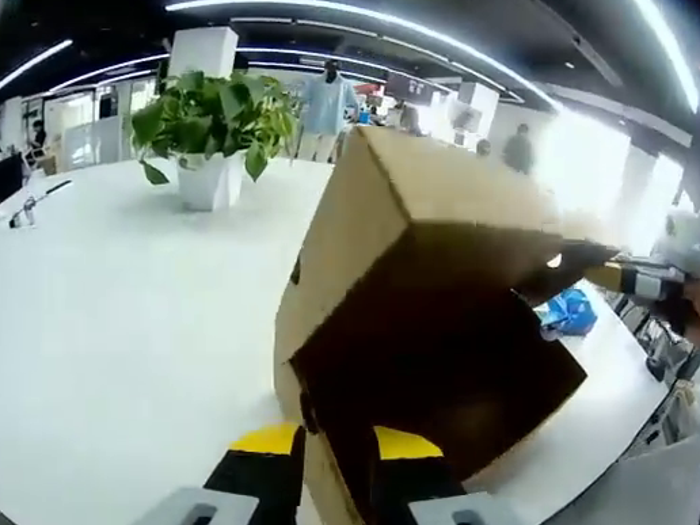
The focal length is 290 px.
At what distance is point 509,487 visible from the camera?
0.600 ft

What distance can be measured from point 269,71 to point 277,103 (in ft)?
20.08

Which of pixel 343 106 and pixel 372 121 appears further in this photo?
pixel 372 121

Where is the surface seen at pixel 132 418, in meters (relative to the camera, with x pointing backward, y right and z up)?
(-0.171, -0.195, -0.133)

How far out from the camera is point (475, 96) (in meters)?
4.56

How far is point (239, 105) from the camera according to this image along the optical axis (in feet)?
1.29

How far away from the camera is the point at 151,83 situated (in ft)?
11.52

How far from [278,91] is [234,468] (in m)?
0.61

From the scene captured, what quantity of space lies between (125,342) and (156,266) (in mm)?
153

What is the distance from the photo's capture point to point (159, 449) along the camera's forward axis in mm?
159

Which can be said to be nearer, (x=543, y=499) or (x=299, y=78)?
(x=543, y=499)

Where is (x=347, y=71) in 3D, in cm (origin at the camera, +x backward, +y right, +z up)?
(-511.3, 0.6, 409.9)

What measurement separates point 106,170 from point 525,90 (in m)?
6.26

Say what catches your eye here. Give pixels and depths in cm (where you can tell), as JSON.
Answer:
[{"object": "shoe box", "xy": [433, 335]}, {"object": "white table", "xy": [94, 335], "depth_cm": 22.6}, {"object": "potted plant", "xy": [208, 132], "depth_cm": 41.0}]

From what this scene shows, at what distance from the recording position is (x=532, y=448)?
224 mm

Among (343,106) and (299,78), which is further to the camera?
(299,78)

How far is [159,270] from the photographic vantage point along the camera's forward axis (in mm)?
353

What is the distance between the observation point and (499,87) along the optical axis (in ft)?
14.25
